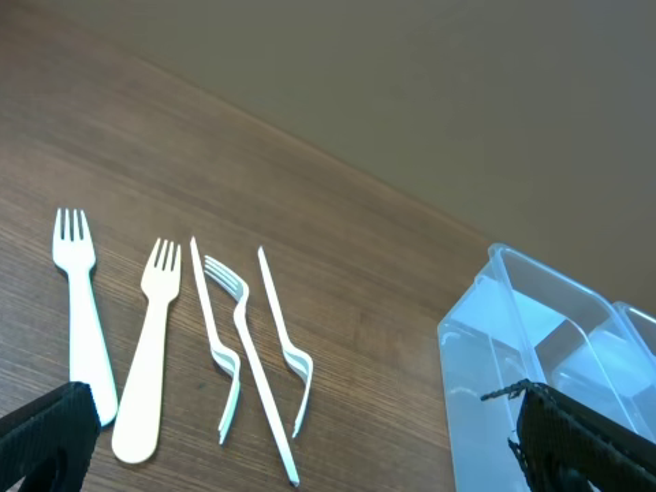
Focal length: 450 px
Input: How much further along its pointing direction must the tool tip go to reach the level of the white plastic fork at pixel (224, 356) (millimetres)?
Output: 157 mm
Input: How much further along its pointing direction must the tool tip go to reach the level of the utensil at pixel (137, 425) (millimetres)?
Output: 97 mm
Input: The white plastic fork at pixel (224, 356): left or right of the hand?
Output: Left
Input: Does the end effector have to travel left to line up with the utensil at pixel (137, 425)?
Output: Yes
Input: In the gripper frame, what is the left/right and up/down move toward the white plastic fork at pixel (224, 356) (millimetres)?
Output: 55 mm to the left, 118 mm down
